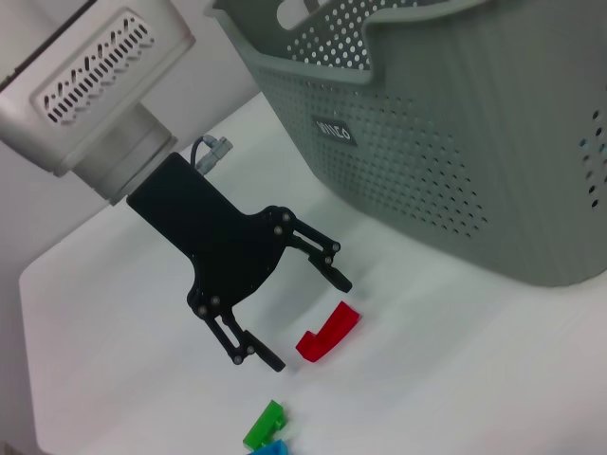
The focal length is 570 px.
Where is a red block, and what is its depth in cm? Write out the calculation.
Pixel: (329, 333)
Opposite edges: (302, 355), (354, 310)
Size in the image = sqrt((354 - 302)**2 + (355 - 310)**2) = 69 px
True size ~ 4.9 cm
Distance from the camera = focal length * true size / size in the image = 570 * 4.9 / 69 = 40.5 cm
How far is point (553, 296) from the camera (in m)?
0.356
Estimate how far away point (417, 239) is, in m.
0.447
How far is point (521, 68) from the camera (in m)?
0.258
